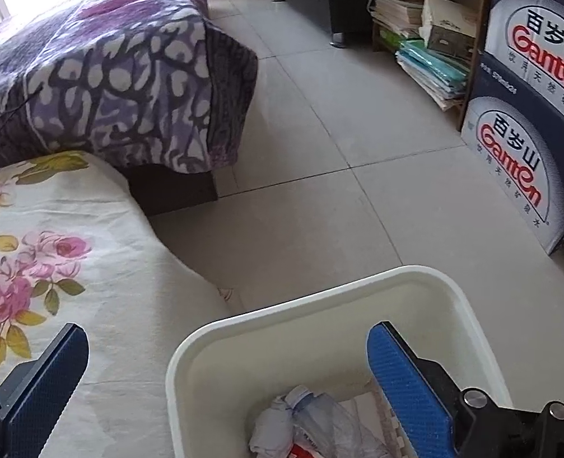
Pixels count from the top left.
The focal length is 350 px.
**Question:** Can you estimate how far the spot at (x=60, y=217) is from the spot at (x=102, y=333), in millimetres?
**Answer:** 169 mm

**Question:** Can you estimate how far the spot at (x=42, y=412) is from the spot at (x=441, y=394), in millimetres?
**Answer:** 100 mm

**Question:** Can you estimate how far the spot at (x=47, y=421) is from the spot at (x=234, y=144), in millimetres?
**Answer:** 515 mm

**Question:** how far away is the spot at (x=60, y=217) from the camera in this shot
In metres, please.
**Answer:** 0.324 m

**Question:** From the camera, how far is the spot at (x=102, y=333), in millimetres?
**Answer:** 232 mm

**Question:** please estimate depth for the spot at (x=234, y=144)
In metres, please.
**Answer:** 0.543 m

